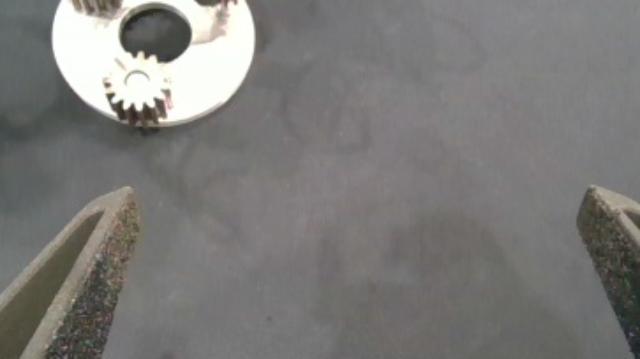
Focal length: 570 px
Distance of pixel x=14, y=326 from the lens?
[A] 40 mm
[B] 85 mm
B
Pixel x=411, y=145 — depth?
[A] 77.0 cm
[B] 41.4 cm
B
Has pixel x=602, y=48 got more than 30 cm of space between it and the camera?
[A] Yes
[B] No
A
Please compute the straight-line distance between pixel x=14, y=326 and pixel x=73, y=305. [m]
0.009 m
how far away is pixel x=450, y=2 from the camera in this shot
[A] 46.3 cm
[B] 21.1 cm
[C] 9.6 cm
A
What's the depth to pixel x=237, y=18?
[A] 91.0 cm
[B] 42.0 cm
B
